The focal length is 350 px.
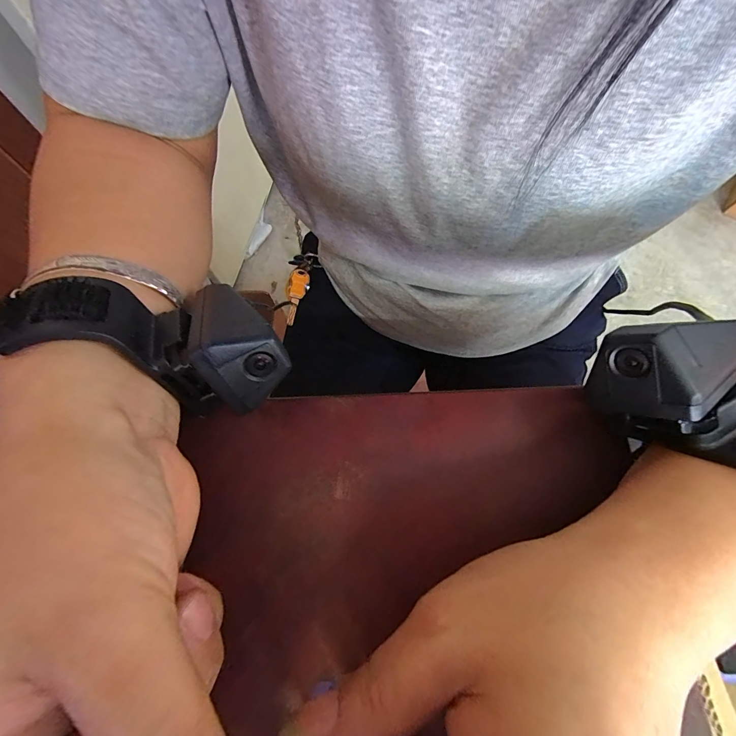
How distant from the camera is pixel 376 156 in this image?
0.181 m

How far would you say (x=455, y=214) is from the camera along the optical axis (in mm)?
192

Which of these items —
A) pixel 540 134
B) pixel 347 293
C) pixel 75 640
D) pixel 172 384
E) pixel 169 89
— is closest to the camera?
pixel 75 640

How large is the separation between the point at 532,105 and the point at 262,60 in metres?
0.131

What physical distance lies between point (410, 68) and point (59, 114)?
0.184 m

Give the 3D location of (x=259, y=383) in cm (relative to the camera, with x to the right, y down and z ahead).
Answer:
(-4.1, 0.6, 13.4)

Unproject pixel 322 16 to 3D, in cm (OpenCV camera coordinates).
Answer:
(-1.8, -14.2, 14.3)

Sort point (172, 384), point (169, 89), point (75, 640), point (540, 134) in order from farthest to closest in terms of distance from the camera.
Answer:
point (169, 89) > point (540, 134) > point (172, 384) > point (75, 640)

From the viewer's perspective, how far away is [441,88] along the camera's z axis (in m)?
0.153

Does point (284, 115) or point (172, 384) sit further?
point (284, 115)

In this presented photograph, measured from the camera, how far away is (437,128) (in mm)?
164

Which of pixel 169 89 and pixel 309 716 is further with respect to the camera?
pixel 169 89

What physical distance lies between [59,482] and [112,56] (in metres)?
0.200

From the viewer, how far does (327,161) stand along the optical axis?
0.635 feet

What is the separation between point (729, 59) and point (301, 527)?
23.2 centimetres

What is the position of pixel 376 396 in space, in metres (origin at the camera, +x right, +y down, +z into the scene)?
(0.004, 0.013, 0.162)

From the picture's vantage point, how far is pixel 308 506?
14.6cm

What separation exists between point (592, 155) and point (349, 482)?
179mm

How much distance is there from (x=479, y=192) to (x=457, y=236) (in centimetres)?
3.1

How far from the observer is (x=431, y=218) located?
0.199m

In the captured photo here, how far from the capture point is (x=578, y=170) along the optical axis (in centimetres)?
16.1

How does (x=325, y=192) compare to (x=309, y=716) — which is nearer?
(x=309, y=716)

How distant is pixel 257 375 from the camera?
0.434ft
